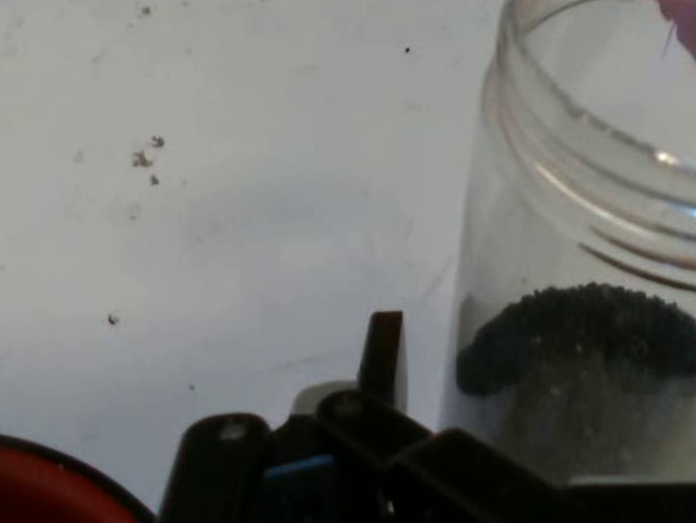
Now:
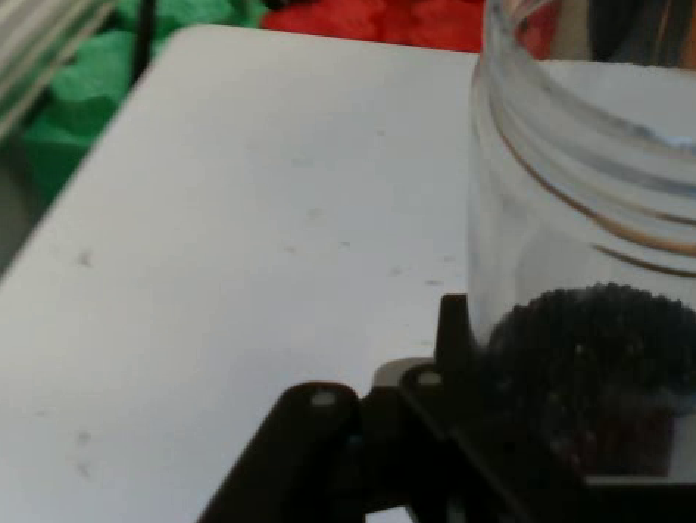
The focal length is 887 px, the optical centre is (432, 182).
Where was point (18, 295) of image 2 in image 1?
out of view
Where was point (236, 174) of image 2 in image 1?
out of view
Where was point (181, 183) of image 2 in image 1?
out of view
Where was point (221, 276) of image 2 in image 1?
out of view
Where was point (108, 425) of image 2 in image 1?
out of view
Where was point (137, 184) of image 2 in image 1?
out of view
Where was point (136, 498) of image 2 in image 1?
out of view
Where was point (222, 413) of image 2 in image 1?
out of view
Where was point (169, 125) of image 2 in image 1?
out of view
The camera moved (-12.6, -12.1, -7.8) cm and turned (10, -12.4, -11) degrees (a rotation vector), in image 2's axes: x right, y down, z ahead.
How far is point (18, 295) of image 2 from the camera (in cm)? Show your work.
Same point in image 1: out of view, so can't triangulate
Depth ≈ 53.0 cm
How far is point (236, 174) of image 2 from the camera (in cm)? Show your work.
Same point in image 1: out of view, so can't triangulate
Depth ≈ 62.9 cm
